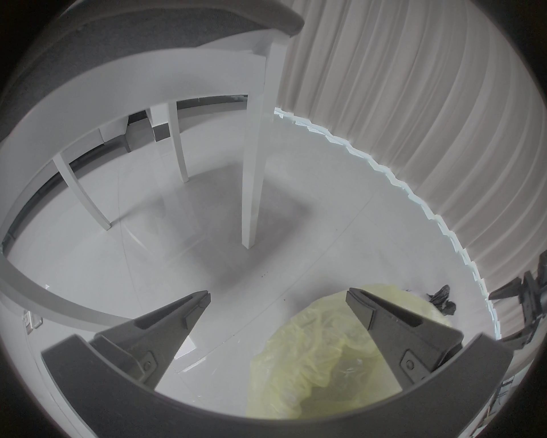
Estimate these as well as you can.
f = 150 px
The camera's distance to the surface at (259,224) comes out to 45.2cm.
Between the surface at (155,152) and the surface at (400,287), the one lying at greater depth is the surface at (155,152).
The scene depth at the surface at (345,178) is 73.9cm.
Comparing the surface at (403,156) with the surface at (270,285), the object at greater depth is the surface at (403,156).
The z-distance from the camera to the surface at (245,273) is 35.4cm.
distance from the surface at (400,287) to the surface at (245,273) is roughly 53.1cm
